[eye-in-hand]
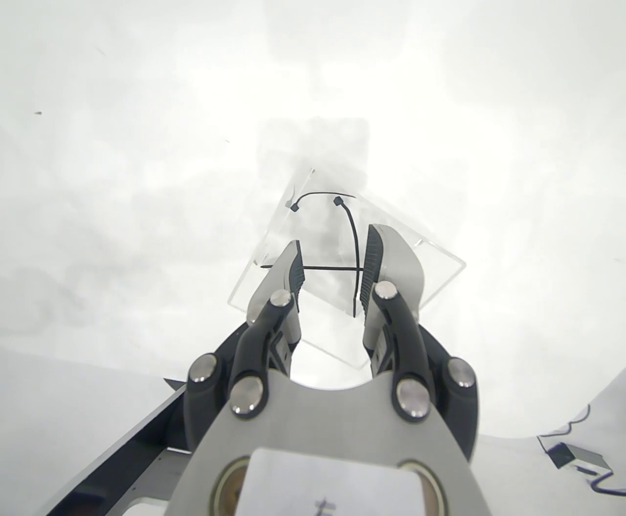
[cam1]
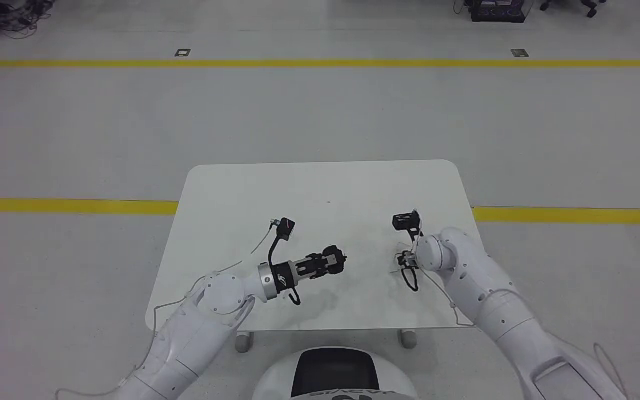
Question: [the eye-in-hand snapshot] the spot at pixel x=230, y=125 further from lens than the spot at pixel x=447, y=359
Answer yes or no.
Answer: Yes

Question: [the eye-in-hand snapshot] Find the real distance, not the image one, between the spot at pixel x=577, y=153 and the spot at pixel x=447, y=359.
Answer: 14.5 centimetres

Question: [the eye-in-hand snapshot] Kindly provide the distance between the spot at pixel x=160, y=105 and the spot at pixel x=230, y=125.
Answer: 4.2 centimetres

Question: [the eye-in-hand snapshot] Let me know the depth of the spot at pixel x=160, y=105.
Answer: 12.9 centimetres

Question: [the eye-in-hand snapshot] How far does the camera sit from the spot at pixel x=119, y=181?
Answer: 14.9 centimetres

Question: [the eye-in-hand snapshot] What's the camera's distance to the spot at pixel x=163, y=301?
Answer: 18.7 centimetres

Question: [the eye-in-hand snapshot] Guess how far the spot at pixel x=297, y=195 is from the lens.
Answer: 14.4 centimetres

